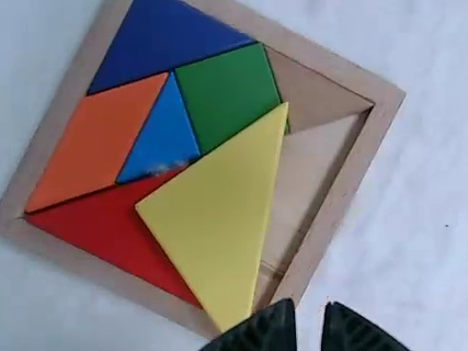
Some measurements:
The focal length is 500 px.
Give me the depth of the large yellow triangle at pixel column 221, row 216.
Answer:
7.6 inches.
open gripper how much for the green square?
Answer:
1.4 inches.
